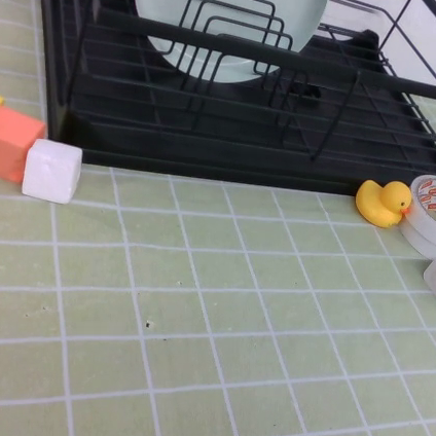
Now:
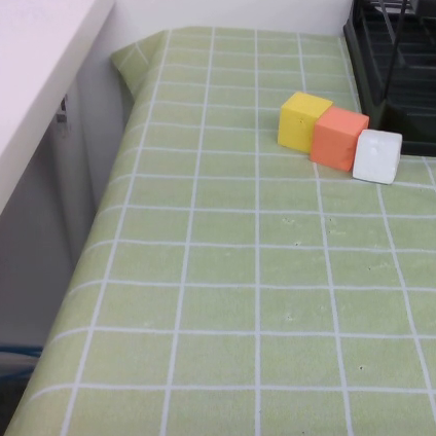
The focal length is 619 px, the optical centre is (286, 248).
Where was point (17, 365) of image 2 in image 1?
out of view
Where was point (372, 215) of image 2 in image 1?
[41, 243]
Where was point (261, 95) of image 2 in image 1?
out of view
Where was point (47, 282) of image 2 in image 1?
out of view
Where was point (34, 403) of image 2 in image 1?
out of view
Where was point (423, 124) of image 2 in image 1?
[109, 135]
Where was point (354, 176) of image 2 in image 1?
[23, 192]
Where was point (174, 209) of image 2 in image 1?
out of view
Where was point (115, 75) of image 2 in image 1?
out of view
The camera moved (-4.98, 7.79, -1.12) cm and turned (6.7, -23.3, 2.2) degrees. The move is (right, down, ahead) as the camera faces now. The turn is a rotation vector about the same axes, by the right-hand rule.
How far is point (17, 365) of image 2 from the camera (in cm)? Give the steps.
Same point in image 1: out of view, so can't triangulate
Depth by eye ≈ 108.4 cm
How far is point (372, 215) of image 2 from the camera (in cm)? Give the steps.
Same point in image 1: (41, 243)
Lens distortion: small
Without the rotation = (41, 243) rotated by (-6.7, 23.3, -2.2) degrees = (305, 319)
Parallax in y = 319 - 215 = 104 px
Pixels from centre = 319 - 248 = 71 px
Depth = (focal length · move down - pixels from centre · move ahead) / parallax = (619 · 7.79 - 71 · (-1.12)) / 104 = (4822.01 - (-79.52)) / 104 = 4901.53 / 104 = 47.1 cm
